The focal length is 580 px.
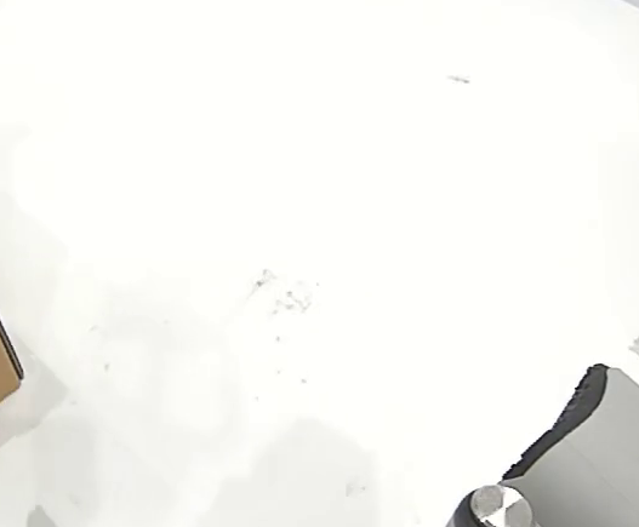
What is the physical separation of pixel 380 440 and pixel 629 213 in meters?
0.170

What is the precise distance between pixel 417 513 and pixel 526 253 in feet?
0.413

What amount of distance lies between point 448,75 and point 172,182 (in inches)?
6.40

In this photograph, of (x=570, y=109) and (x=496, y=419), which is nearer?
(x=496, y=419)

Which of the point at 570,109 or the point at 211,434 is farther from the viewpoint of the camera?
the point at 570,109

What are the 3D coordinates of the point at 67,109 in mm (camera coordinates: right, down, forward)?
(-125, -73, 273)

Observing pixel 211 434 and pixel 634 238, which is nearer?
pixel 211 434

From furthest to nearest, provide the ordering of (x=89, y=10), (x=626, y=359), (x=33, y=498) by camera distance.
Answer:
1. (x=89, y=10)
2. (x=626, y=359)
3. (x=33, y=498)

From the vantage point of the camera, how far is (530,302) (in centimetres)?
24.9

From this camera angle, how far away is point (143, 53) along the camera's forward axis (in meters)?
0.307

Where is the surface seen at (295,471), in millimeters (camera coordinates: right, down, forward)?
(-11, 71, 188)

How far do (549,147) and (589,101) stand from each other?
4.9cm

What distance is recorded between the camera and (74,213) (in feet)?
0.777

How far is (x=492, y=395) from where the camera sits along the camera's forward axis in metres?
0.220

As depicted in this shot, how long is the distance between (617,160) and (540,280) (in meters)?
0.095

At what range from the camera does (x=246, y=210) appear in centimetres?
25.3

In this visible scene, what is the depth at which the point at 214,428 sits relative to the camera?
0.630 ft

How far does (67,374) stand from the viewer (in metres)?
0.194

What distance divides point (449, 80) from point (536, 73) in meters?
0.051

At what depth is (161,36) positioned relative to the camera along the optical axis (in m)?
0.317

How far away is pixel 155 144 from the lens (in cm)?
26.9

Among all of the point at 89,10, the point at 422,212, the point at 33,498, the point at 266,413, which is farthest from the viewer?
the point at 89,10

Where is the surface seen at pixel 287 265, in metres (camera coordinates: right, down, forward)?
(-0.018, 0.003, 0.239)
